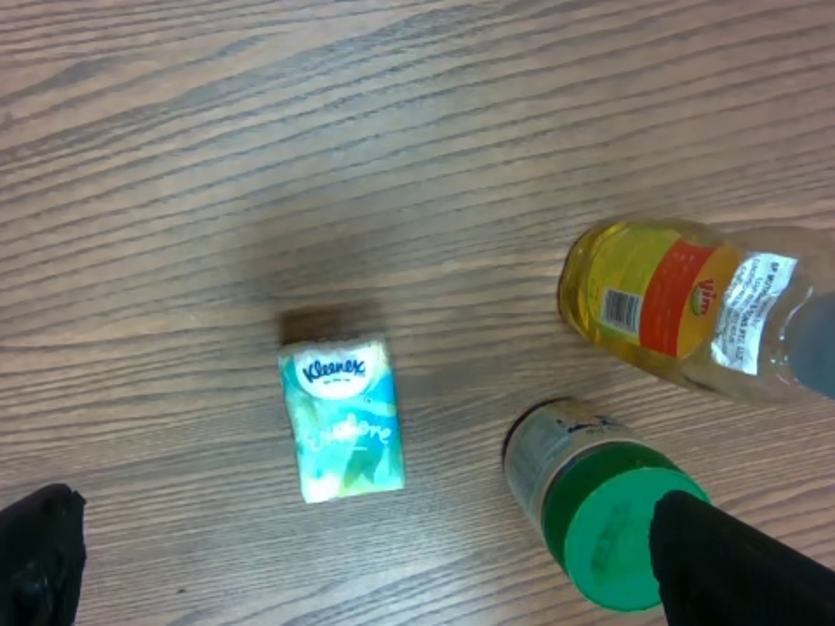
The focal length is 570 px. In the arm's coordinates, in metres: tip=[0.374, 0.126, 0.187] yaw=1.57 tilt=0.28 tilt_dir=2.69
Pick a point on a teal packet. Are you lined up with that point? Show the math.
Teal packet: at (338, 374)
Spot straight below the gripper: (335, 313)
Error right in the picture ≈ 0.000 m
Error up in the picture ≈ -0.024 m
Picture right, in the arm's axes = (cos(yaw), sin(yaw)) = (cos(1.57), sin(1.57)) = (0.001, 1.000)
Picture up, in the arm's axes = (-sin(yaw), cos(yaw)) = (-1.000, 0.001)
Move = error right · picture right + error up · picture up = 0.000 · (0.001, 1.000) + (-0.024) · (-1.000, 0.001) = (0.024, 0.000) m
Target = tip + move = (0.374, 0.126) + (0.024, 0.000) = (0.398, 0.126) m
Distance to move = √(0.024² + 0.000²) = 0.024 m
Lined up (within 0.02 m)? 0.024 ≥ 0.02, so no
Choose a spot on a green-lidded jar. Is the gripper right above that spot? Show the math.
Green-lidded jar: at (588, 479)
Spot straight below the gripper: (335, 313)
Error right in the picture ≈ 0.099 m
Error up in the picture ≈ -0.056 m
Picture right, in the arm's axes = (cos(yaw), sin(yaw)) = (cos(1.57), sin(1.57)) = (0.001, 1.000)
Picture up, in the arm's axes = (-sin(yaw), cos(yaw)) = (-1.000, 0.001)
Move = error right · picture right + error up · picture up = 0.099 · (0.001, 1.000) + (-0.056) · (-1.000, 0.001) = (0.056, 0.099) m
Target = tip + move = (0.374, 0.126) + (0.056, 0.099) = (0.430, 0.225) m
Distance to move = √(0.056² + 0.099²) = 0.114 m
Lined up (within 0.02 m)? 0.114 ≥ 0.02, so no
